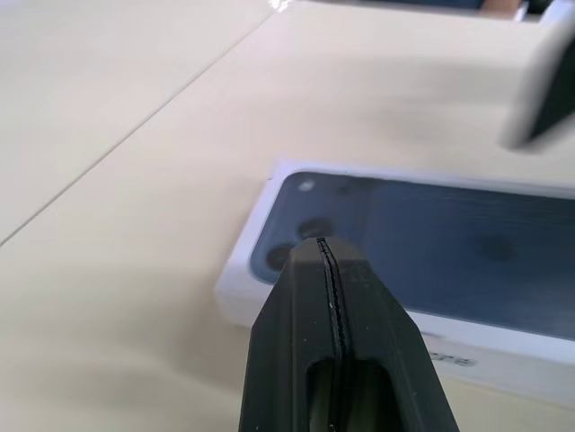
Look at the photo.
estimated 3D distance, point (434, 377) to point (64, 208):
9.2 inches
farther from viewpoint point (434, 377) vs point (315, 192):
point (315, 192)
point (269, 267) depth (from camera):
5.2 inches
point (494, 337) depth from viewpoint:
4.3 inches
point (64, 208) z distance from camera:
8.6 inches
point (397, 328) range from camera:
2.5 inches
